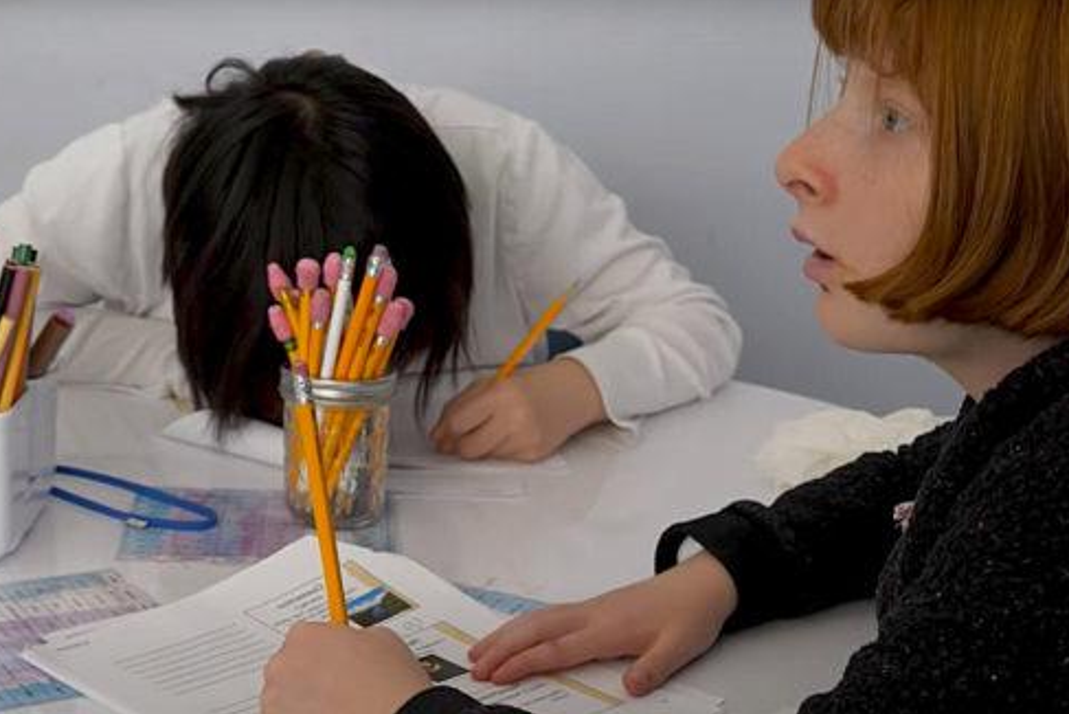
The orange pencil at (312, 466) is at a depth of 1.29 m.
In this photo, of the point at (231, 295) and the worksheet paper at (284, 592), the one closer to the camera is the worksheet paper at (284, 592).
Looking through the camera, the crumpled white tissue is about 1.52 m away.
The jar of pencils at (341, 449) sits 1.41 m from the camera.
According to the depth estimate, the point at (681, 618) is 1.25 m from the camera.
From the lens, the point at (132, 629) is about 1.24 m away.
